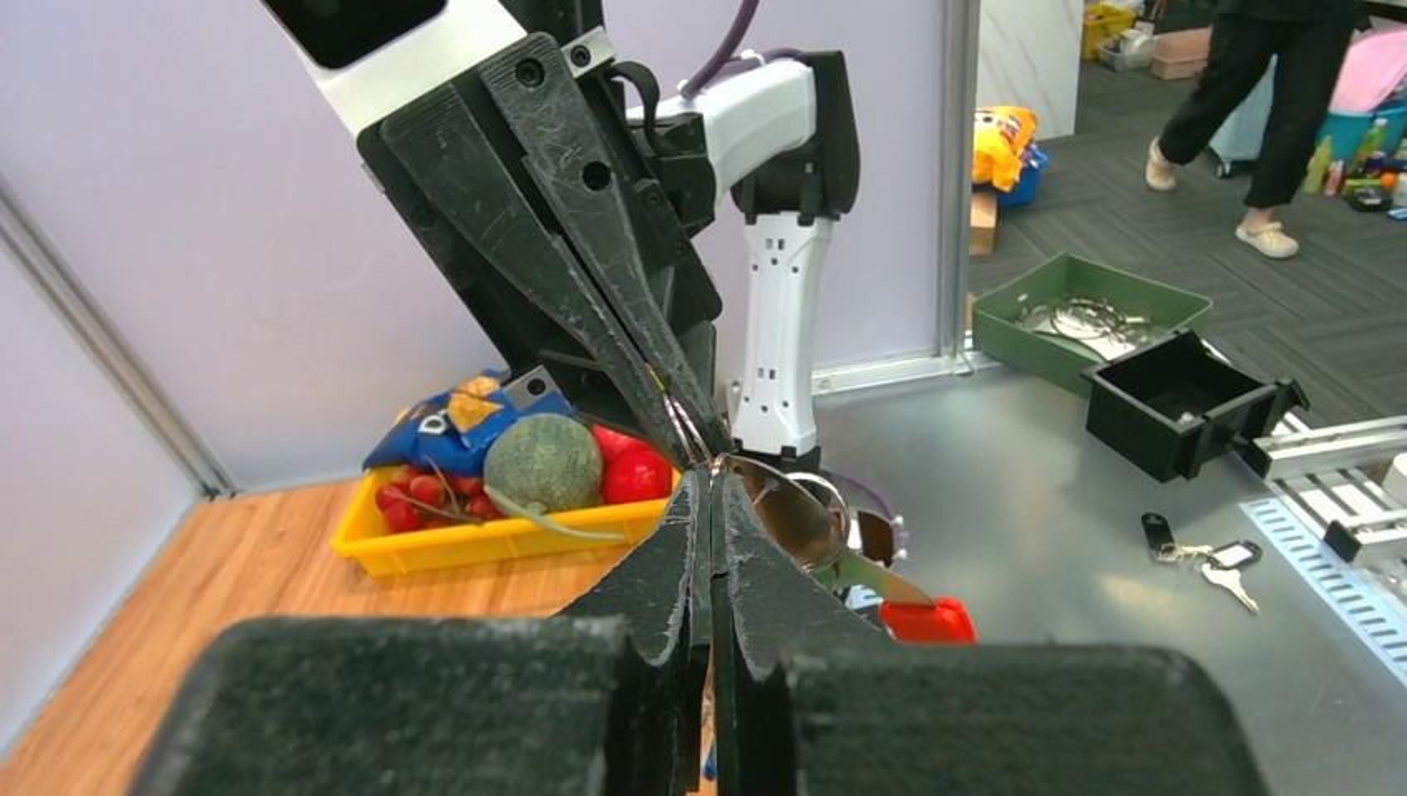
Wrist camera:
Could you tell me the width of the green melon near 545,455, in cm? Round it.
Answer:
12 centimetres
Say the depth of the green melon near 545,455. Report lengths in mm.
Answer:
711 millimetres
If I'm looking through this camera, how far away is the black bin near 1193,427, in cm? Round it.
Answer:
65 centimetres
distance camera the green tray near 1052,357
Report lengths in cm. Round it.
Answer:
83 centimetres
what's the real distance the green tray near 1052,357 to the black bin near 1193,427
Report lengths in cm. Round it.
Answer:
20 centimetres
